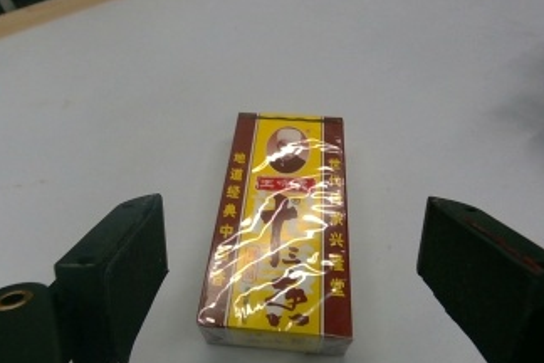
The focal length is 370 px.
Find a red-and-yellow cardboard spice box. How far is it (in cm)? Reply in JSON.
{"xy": [276, 299], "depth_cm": 14.0}
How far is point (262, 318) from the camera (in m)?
0.14
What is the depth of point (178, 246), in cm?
18.2
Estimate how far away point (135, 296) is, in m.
0.08
